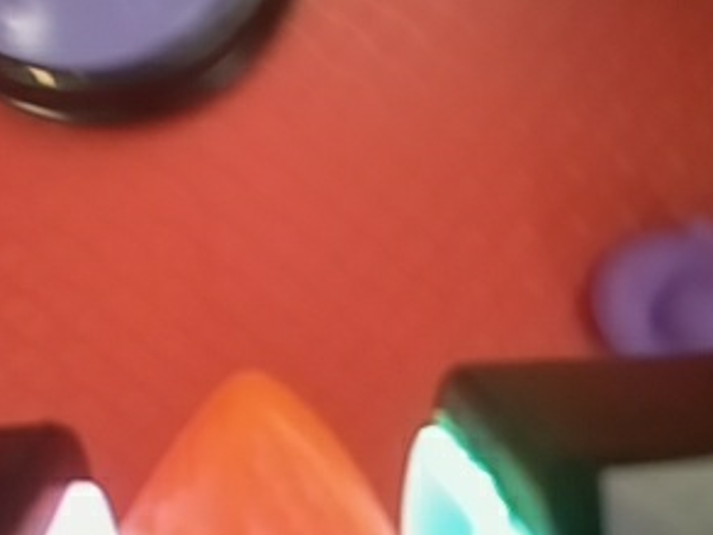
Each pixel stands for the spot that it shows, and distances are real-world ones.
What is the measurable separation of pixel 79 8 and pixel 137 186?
4.3 cm

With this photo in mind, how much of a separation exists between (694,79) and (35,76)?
0.14m

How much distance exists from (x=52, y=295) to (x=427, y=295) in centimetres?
8.2

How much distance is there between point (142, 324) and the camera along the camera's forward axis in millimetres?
173

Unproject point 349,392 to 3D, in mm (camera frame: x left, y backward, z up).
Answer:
(1, -179, -27)

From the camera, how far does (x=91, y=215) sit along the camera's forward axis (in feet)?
0.56

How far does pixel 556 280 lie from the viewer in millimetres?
180

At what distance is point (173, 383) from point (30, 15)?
0.08 metres

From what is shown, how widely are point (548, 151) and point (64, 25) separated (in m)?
0.10

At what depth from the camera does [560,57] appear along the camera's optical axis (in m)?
0.17

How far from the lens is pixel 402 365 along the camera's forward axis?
0.588 ft

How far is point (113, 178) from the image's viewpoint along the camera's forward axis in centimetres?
16.9

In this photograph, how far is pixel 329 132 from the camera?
0.17 meters

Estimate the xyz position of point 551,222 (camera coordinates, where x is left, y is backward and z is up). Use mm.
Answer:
(-42, -179, 10)

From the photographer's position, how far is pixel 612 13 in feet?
0.57

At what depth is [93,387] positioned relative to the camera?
0.17 m

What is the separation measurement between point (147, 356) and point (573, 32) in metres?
0.12

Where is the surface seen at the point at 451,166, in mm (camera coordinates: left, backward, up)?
(-21, -175, 22)
